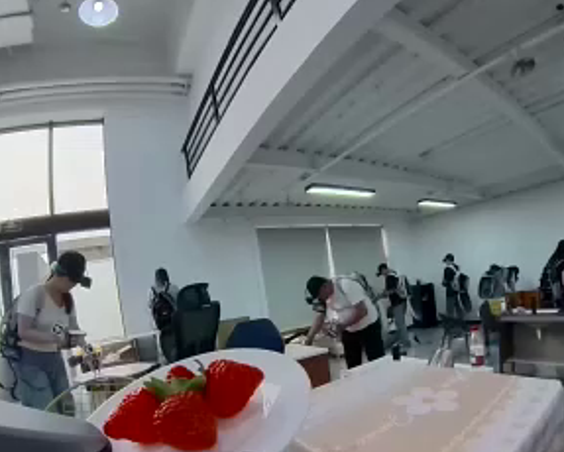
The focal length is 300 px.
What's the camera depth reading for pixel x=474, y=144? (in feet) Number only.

12.4

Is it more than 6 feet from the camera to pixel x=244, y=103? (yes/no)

Yes

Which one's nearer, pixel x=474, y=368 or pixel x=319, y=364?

pixel x=474, y=368

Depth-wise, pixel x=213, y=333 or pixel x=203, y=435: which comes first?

pixel x=203, y=435

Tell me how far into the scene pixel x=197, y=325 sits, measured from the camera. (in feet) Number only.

6.2

